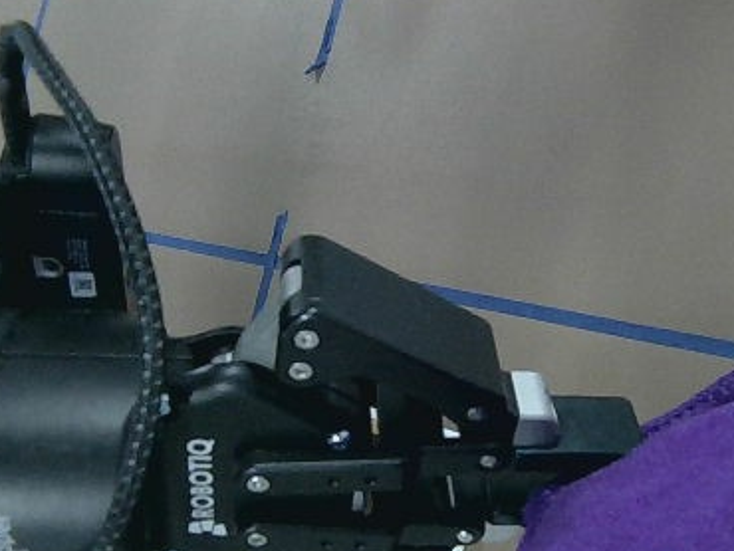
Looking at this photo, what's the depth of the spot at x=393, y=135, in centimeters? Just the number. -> 69.4
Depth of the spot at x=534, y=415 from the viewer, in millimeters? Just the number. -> 245
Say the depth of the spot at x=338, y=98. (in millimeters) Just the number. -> 735
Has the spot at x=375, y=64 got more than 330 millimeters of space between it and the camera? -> Yes
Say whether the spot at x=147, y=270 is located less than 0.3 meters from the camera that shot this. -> Yes
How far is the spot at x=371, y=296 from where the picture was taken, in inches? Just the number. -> 9.3
